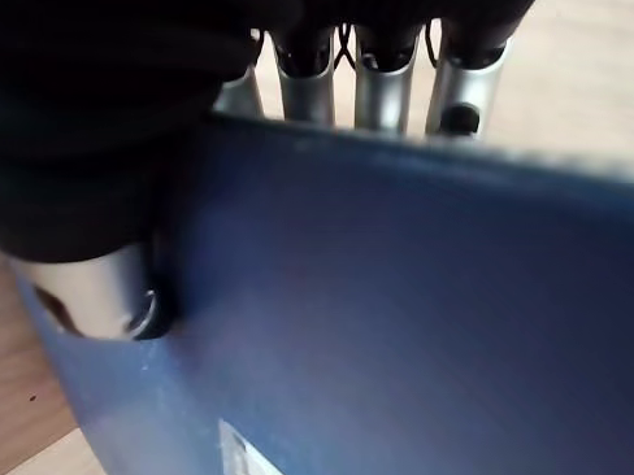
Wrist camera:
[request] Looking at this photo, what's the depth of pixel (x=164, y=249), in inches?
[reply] Estimated at 3.6 inches.
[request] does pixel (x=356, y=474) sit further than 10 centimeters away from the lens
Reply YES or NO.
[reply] NO
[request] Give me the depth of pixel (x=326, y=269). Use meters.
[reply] About 0.064 meters from the camera.
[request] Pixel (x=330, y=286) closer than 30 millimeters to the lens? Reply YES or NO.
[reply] NO
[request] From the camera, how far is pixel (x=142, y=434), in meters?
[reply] Maybe 0.148 meters.
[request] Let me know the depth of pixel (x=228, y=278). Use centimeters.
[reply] Pixel (x=228, y=278) sits about 8.1 centimeters away.
